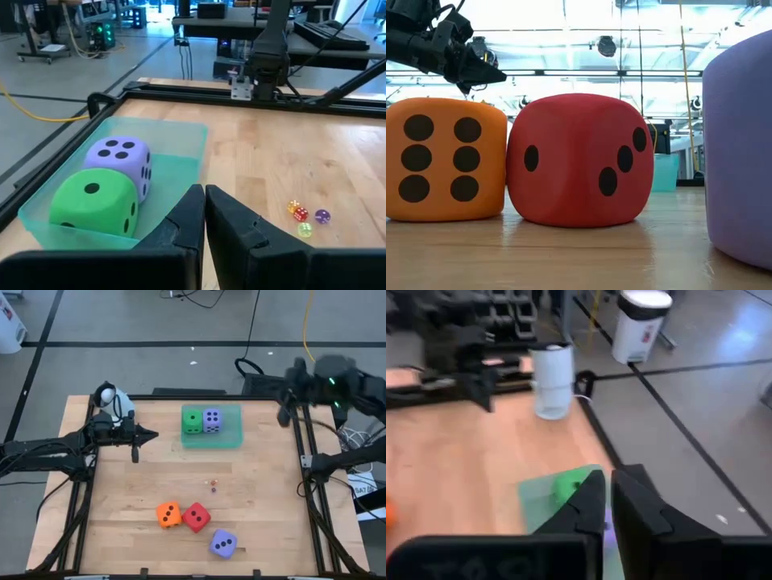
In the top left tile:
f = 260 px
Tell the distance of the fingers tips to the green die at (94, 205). 19.1 cm away.
